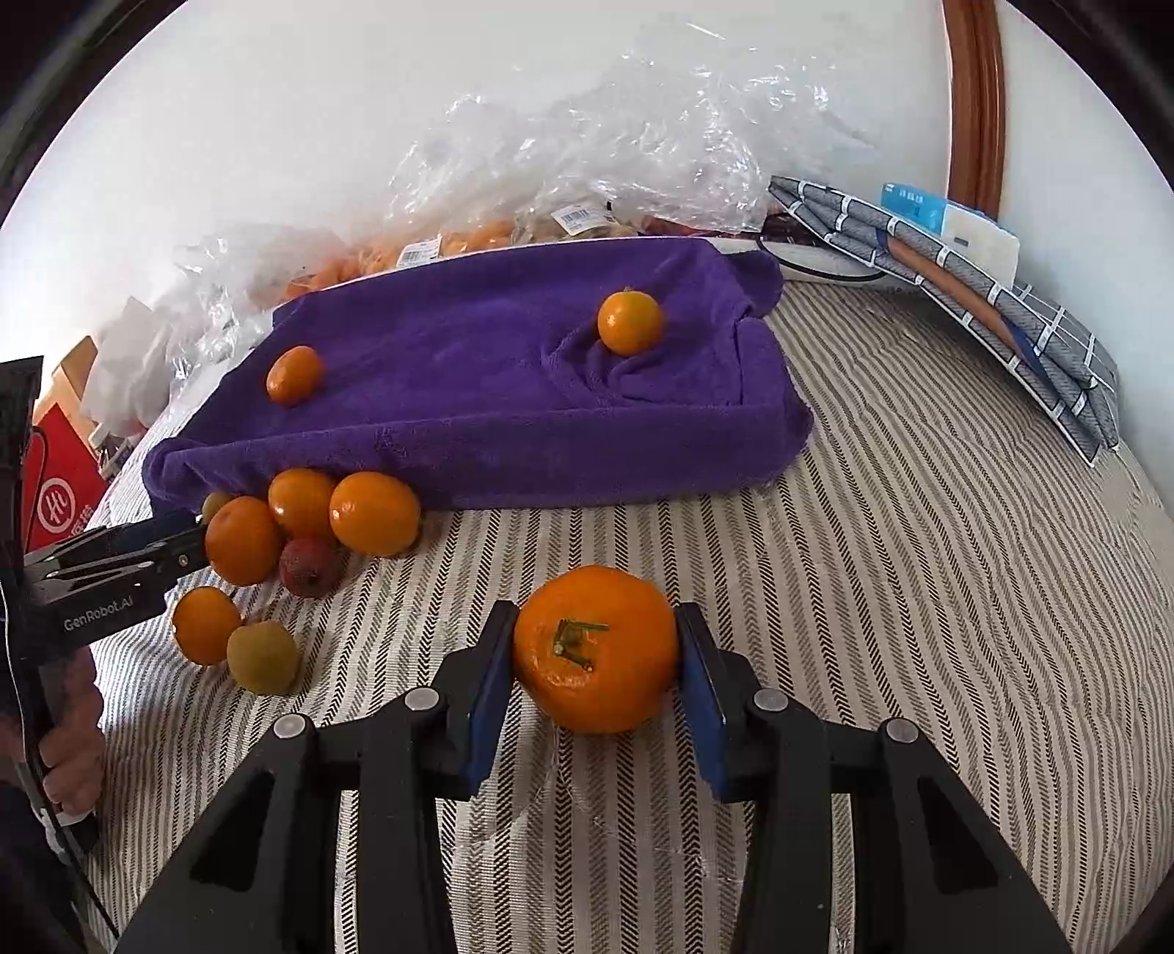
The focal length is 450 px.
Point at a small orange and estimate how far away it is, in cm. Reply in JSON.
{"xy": [242, 541], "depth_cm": 14.3}
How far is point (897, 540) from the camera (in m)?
0.14
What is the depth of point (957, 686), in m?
0.10
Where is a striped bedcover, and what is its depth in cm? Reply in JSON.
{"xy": [939, 568], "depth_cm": 12.9}
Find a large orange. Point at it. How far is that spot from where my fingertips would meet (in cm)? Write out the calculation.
Where the fingertips would meet: at (599, 623), depth ≈ 12.9 cm
Large orange: at (593, 634), depth ≈ 9.4 cm
Forward = object depth - fingertip depth = 9.4 - 12.9 = -3.5 cm
Right of the fingertips ≈ -0.2 cm
Down from the fingertips ≈ -0.7 cm
Distance = √(forward² + right² + down²) = √((-3.5)² + (-0.2)² + (-0.7)²) = 3.6 cm
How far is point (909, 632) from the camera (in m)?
0.12
